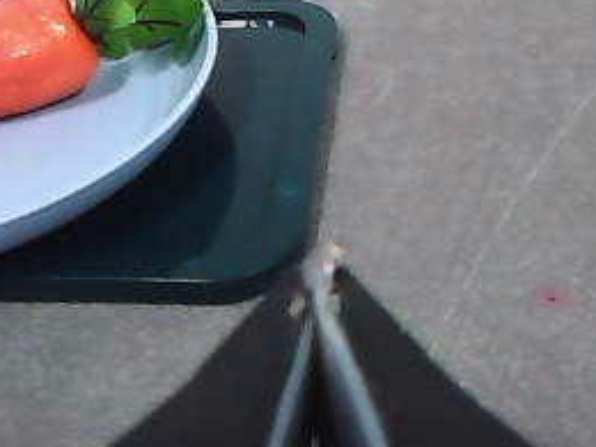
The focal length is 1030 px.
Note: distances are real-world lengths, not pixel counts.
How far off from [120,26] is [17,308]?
109mm

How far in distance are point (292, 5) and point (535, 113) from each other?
11.2 centimetres

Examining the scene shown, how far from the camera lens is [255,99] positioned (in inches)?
14.60

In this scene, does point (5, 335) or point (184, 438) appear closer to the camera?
point (184, 438)

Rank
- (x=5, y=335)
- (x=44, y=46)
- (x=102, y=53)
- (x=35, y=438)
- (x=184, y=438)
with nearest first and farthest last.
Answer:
1. (x=184, y=438)
2. (x=35, y=438)
3. (x=5, y=335)
4. (x=44, y=46)
5. (x=102, y=53)

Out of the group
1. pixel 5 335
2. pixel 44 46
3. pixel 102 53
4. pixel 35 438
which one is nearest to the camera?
pixel 35 438

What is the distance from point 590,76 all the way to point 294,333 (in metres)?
0.297

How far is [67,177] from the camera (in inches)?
13.22

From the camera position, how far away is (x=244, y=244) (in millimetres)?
311

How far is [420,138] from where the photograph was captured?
35.5 cm

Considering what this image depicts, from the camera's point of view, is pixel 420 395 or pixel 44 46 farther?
pixel 44 46

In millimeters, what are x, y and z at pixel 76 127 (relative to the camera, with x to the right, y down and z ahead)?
(-77, -33, 358)

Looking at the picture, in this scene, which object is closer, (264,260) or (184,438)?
(184,438)

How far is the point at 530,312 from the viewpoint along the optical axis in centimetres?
29.2

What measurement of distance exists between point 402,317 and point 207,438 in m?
0.208

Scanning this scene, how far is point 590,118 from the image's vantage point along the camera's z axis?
35.8 centimetres

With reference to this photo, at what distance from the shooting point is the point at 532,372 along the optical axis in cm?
27.6

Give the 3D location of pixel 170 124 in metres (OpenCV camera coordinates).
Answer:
(-0.039, -0.030, 0.313)

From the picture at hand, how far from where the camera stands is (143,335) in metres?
0.296

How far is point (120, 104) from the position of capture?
0.365 metres

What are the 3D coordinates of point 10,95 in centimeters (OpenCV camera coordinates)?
(-9.7, -4.3, 34.8)

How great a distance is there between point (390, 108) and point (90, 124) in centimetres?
10.7

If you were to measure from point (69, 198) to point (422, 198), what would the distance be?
4.37 inches
